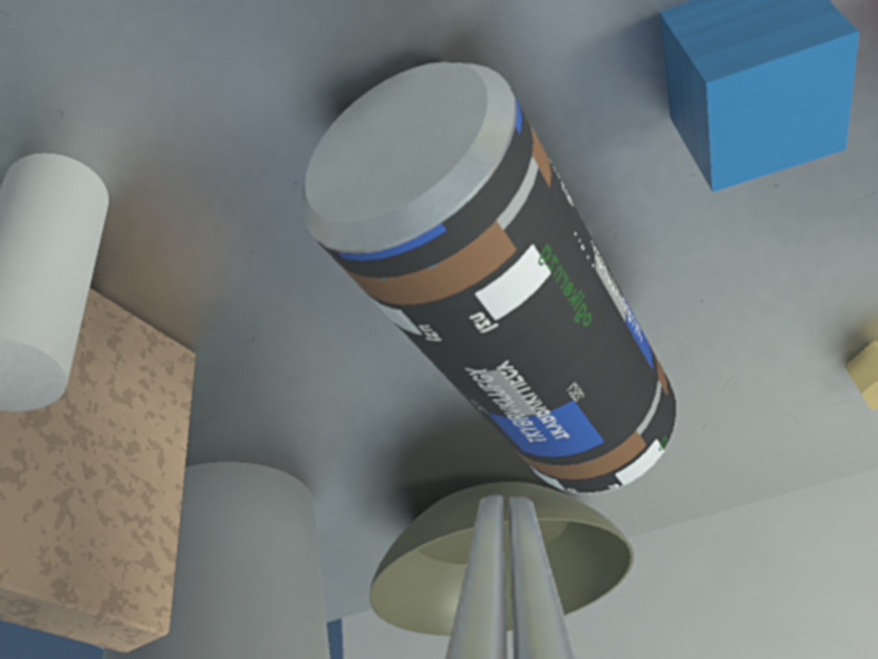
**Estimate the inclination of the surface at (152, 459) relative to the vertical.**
0°.

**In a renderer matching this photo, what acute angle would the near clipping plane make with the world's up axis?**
41°.

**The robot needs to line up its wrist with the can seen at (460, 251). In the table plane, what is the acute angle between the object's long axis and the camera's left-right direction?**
62°.

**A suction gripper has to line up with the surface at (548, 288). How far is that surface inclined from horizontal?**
34°.

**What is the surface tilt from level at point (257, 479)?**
86°.

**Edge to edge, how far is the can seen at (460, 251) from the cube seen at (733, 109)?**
3.0 cm.

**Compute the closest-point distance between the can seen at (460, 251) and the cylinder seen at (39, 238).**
5.1 cm.

